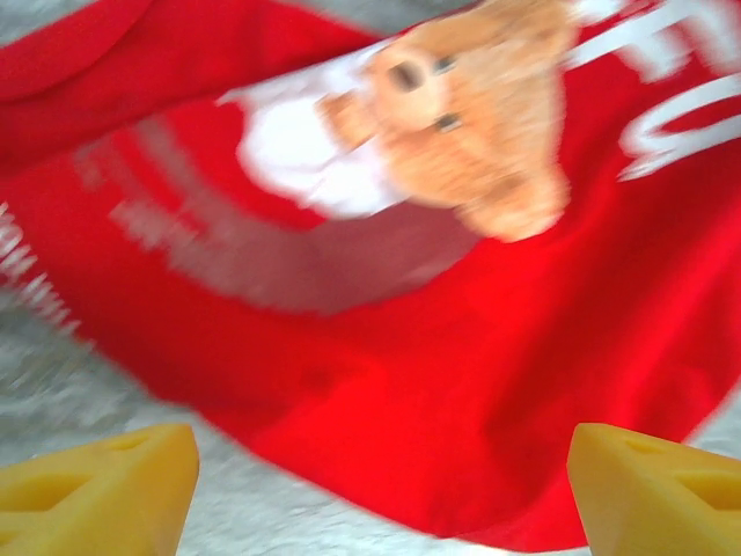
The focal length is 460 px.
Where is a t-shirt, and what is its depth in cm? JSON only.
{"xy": [463, 371], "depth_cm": 22.3}
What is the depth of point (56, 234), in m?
0.20
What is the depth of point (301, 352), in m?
0.21
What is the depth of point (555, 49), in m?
0.22
